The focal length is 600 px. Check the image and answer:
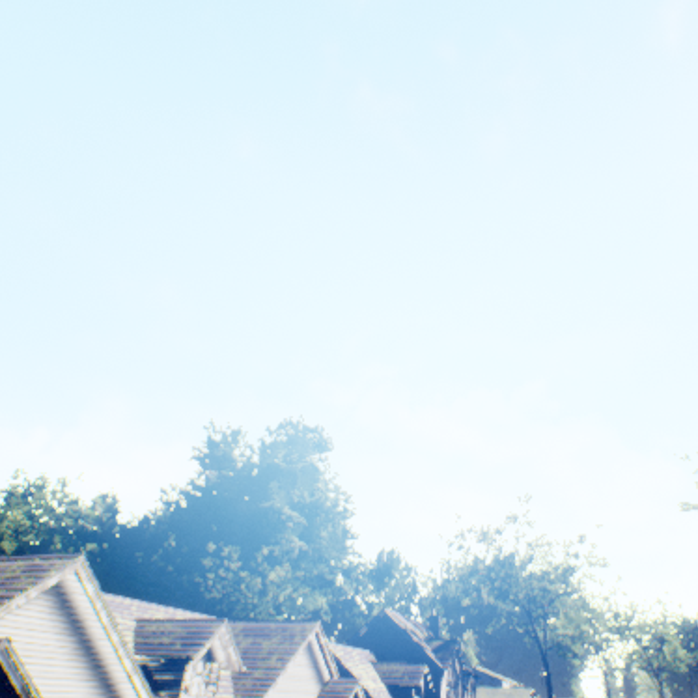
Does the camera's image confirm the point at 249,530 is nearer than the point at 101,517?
Yes

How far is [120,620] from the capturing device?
24762 mm

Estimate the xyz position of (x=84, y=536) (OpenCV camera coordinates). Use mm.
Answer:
(-31679, 23605, 77317)

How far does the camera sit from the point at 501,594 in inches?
2384

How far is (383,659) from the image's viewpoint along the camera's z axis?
47235 mm

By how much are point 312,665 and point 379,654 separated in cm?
2102

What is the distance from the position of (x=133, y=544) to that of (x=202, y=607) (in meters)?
14.3

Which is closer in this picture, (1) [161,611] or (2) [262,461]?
(1) [161,611]

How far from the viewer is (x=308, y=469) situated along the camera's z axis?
80.2m

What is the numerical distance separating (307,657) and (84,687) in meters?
13.3

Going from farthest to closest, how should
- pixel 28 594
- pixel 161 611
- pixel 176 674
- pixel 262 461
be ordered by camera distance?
pixel 262 461 > pixel 161 611 > pixel 176 674 > pixel 28 594

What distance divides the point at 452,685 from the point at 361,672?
12.3 m

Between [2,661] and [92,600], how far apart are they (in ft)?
13.0

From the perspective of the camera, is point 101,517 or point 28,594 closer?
point 28,594

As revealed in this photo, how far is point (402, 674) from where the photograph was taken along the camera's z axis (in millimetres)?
41862

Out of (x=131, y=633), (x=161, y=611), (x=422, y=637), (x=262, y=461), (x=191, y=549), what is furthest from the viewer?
(x=262, y=461)

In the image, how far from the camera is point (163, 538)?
71.3 m

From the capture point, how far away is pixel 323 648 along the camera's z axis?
3006cm

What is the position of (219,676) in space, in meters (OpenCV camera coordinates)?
(-4.89, 13.02, 23.93)

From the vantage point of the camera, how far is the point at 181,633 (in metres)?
23.7

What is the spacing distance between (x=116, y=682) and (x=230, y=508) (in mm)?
58759

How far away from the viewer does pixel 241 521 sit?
246 ft

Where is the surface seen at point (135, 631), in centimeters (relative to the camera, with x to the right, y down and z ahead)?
(-829, 1144, 2474)
